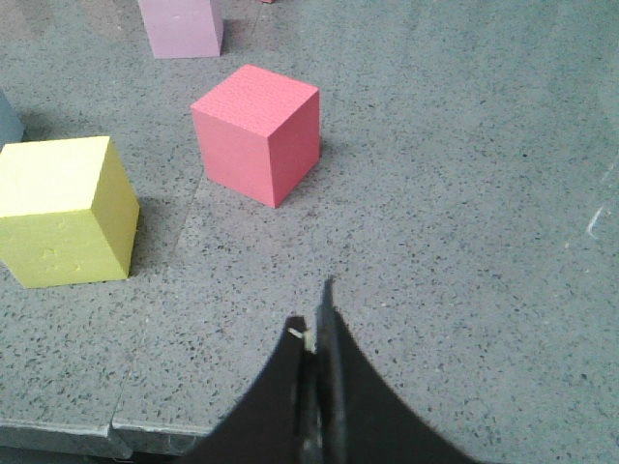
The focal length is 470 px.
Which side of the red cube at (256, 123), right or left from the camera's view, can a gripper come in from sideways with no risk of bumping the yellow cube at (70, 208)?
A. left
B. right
B
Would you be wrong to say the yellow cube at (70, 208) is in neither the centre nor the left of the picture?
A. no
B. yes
B
